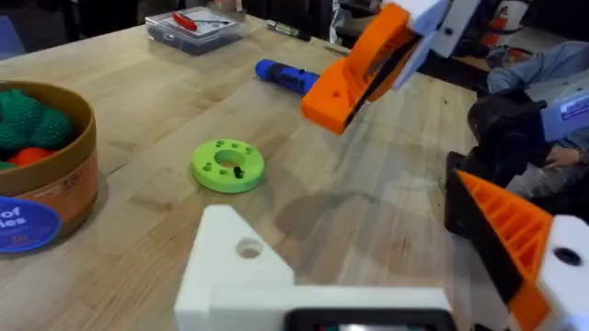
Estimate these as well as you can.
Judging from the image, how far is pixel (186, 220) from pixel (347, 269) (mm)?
176 mm
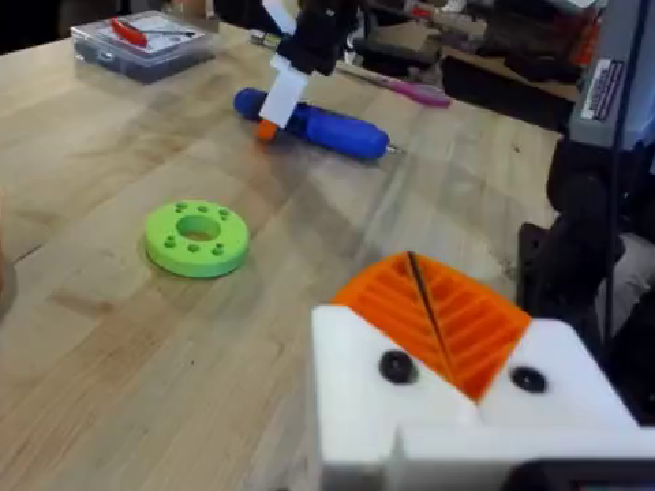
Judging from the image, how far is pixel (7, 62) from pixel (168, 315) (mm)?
506 mm
